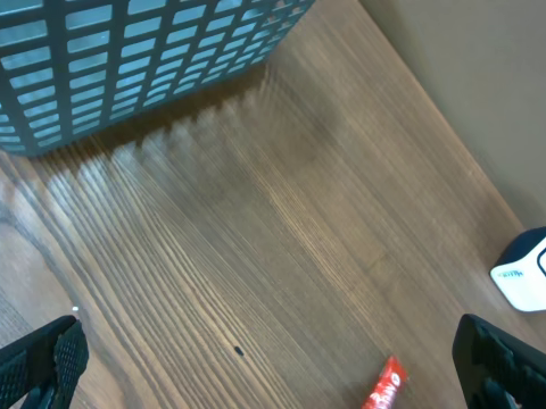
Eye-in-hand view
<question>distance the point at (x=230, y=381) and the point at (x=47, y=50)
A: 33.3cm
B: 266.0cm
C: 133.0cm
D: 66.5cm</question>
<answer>A</answer>
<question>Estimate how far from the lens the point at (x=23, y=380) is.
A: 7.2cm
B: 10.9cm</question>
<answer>A</answer>
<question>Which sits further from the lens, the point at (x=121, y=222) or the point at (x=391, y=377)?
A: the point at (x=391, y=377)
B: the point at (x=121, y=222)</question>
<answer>A</answer>
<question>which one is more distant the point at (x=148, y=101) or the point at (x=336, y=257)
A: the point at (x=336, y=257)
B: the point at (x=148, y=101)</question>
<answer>A</answer>
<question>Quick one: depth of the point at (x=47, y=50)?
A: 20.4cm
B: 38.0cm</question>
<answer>A</answer>
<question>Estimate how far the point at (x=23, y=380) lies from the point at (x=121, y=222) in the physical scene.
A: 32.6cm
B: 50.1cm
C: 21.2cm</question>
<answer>A</answer>
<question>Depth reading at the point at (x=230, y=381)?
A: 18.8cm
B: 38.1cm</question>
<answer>B</answer>
